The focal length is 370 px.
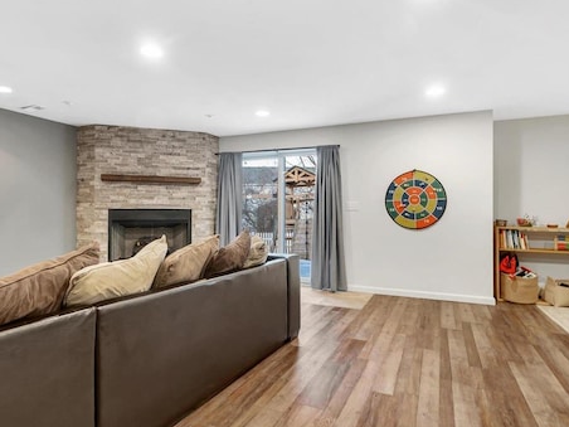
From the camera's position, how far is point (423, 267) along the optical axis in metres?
4.91

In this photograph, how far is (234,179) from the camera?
590cm

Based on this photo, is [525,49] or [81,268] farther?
[525,49]

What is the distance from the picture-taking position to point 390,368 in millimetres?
2712

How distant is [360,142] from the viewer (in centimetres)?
524

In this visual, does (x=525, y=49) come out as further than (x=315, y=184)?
No

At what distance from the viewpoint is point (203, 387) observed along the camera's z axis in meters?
2.09

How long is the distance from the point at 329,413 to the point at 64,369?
1400 millimetres

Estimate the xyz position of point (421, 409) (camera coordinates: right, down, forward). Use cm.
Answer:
(76, 111, 216)

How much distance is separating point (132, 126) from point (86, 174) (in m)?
0.96

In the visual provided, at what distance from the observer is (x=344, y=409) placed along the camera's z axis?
2138 millimetres

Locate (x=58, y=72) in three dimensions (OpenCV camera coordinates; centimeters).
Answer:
(-204, -127, 314)

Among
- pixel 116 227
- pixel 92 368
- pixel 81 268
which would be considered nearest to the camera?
pixel 92 368

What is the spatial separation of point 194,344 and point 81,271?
2.40ft

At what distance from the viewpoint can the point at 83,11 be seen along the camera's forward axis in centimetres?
217

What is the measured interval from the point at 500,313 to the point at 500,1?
10.9ft

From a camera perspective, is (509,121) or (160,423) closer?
(160,423)

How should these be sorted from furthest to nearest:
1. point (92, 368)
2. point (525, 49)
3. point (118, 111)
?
point (118, 111), point (525, 49), point (92, 368)

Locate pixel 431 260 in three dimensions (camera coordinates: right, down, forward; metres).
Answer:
(1.87, 0.59, 4.88)

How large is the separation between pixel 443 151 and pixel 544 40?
2.13 metres

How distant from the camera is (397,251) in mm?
5044

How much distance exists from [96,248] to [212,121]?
11.3ft

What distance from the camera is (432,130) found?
15.9 feet
